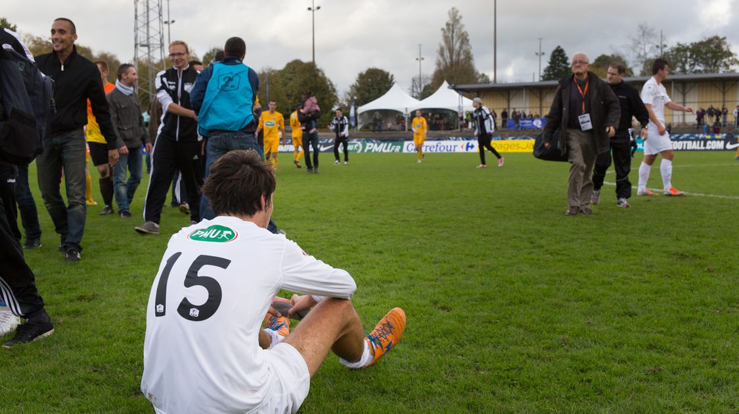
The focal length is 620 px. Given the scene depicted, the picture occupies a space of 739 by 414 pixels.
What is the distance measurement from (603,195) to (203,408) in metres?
9.41

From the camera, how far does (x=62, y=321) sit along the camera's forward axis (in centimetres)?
413

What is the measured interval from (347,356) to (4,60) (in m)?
2.61

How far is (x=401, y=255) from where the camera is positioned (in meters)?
6.01

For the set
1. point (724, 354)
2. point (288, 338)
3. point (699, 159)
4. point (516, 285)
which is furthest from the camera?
point (699, 159)

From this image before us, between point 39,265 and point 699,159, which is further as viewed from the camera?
point 699,159

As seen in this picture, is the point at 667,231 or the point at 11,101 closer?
the point at 11,101

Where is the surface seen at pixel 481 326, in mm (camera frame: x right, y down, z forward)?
(703, 755, 3904)

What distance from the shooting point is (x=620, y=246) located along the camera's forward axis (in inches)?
244

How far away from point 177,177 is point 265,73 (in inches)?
2145

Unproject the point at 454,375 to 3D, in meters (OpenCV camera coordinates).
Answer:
(0.44, 0.87, 3.20)

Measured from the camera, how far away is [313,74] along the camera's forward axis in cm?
6406

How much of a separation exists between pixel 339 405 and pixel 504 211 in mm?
6248

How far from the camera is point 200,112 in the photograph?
246 inches

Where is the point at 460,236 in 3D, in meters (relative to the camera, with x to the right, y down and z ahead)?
(1.02, 0.33, 6.96)

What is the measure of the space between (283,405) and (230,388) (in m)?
0.27

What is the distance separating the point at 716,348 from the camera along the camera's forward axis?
11.3 ft

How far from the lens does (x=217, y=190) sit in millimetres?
2502

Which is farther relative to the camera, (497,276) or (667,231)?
(667,231)

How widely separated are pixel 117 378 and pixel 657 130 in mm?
9117

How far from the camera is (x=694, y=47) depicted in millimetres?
79312

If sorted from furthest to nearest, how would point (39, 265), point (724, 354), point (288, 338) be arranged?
point (39, 265) → point (724, 354) → point (288, 338)

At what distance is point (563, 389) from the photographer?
3.01m
